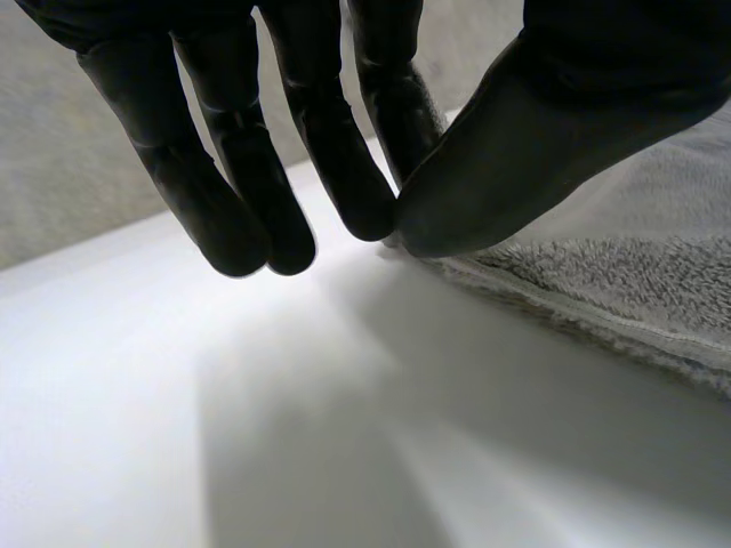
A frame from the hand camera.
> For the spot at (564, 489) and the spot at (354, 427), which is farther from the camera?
the spot at (354, 427)
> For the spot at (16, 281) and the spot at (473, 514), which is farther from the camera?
the spot at (16, 281)
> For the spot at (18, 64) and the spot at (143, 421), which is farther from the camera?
the spot at (18, 64)
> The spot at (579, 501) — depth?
15.8 centimeters
